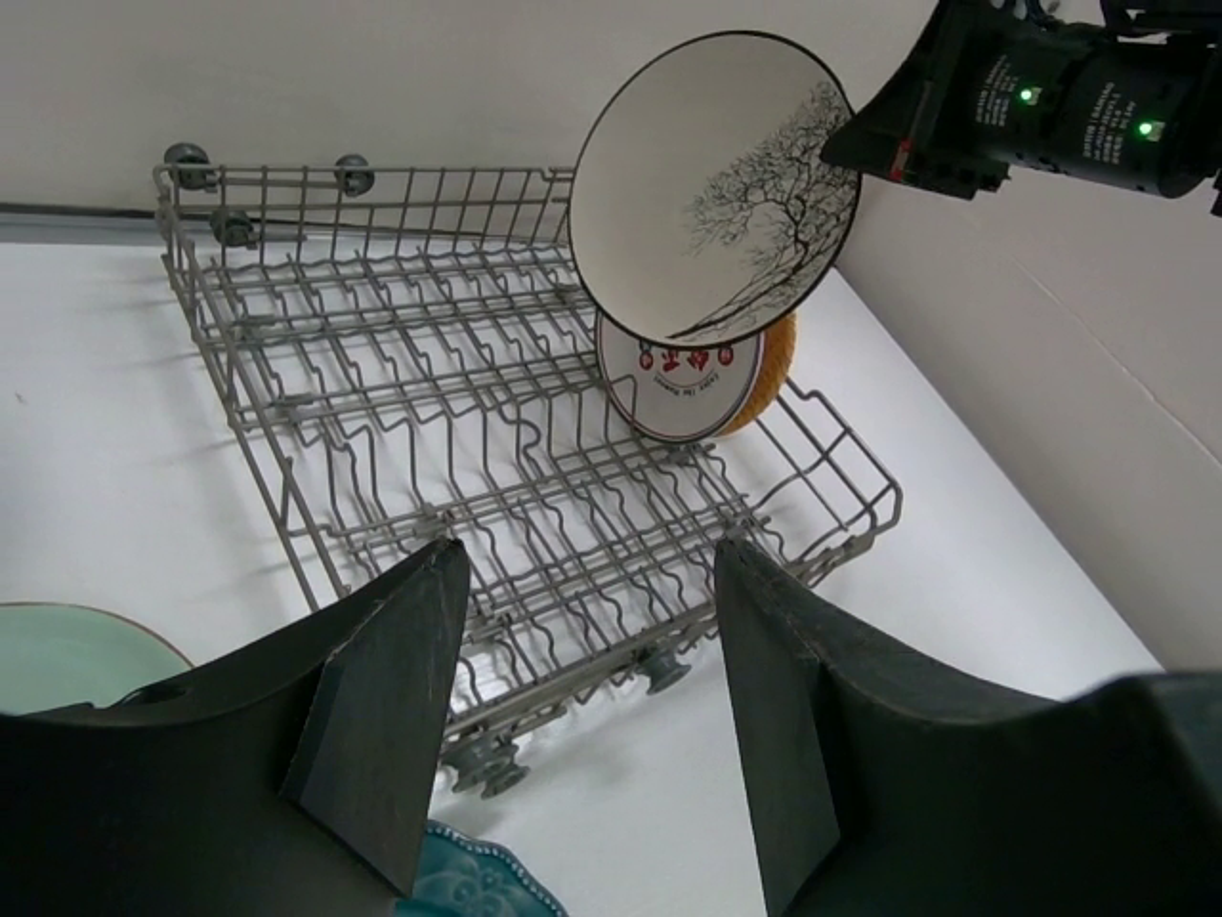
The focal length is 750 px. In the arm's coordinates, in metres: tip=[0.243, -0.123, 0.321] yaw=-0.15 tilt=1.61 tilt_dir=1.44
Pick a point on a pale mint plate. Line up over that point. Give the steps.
Pale mint plate: at (65, 654)
Where the gripper would land: (383, 898)
Error right in the image ≈ -0.181 m
Error up in the image ≈ 0.095 m
Image right, in the arm's axes = (cos(yaw), sin(yaw)) = (cos(-0.15), sin(-0.15)) = (0.989, -0.149)
Image up, in the arm's axes = (-sin(yaw), cos(yaw)) = (0.149, 0.989)
Move = error right × image right + error up × image up = -0.181 × (0.989, -0.149) + 0.095 × (0.149, 0.989) = (-0.165, 0.121) m
Target = tip + move = (0.243, -0.123) + (-0.165, 0.121) = (0.078, -0.002) m
Length of the move = √((-0.165)² + 0.121²) = 0.205 m
Lined up already (within 0.02 m)? 0.205 ≥ 0.02, so no
